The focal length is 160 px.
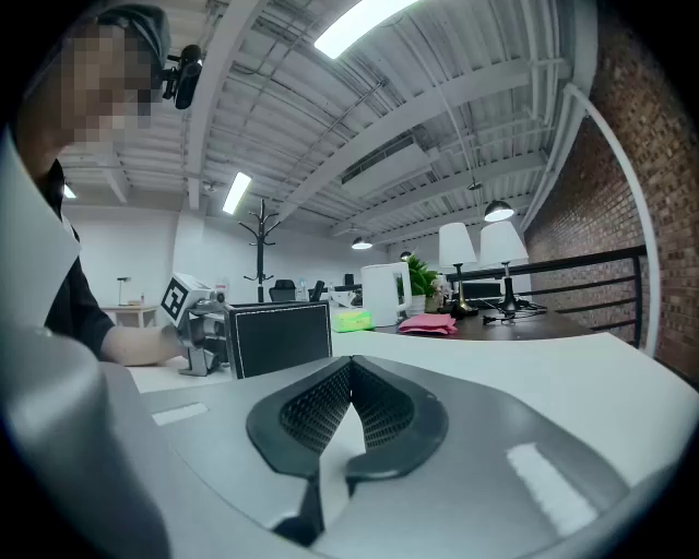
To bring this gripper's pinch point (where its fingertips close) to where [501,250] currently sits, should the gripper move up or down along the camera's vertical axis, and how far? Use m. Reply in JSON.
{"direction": "up", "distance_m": 0.160}

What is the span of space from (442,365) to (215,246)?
3.960 m

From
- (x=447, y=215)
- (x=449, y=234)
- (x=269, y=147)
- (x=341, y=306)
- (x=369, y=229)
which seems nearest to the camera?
(x=449, y=234)

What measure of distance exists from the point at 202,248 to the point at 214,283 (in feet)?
2.441

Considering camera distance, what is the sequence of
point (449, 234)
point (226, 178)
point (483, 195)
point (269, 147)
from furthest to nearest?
point (483, 195) → point (226, 178) → point (269, 147) → point (449, 234)

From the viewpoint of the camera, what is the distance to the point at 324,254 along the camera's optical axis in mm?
4439

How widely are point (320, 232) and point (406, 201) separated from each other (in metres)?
2.382

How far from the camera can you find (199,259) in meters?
2.532

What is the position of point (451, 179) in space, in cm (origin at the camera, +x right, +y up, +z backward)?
(197.1, 191.5, -268.3)

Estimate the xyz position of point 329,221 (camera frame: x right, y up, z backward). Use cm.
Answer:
(-60.7, 153.1, -437.8)

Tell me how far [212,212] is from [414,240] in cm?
539.0

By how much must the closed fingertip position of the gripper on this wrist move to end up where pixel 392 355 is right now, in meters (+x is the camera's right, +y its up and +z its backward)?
(0.087, -0.100, -0.191)

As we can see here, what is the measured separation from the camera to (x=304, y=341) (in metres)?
0.141

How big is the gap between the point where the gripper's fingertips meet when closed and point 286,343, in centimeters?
5.5

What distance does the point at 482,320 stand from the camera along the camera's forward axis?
0.453 m

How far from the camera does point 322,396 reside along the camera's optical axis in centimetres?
7.4

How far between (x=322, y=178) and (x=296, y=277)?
7.615 feet

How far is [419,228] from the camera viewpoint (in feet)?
15.173

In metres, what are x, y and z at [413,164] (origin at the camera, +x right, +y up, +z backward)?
(0.916, 1.664, -2.082)

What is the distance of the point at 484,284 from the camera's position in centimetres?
86.6

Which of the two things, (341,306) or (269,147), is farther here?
(269,147)

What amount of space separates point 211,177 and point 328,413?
3.698 m

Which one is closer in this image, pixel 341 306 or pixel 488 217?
pixel 341 306

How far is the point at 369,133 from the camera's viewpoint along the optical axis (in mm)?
1766

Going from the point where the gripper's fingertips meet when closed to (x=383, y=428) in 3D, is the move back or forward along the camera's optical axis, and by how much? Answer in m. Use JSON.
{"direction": "back", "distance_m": 0.037}

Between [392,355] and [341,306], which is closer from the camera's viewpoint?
[392,355]

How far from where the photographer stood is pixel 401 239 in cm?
505.4
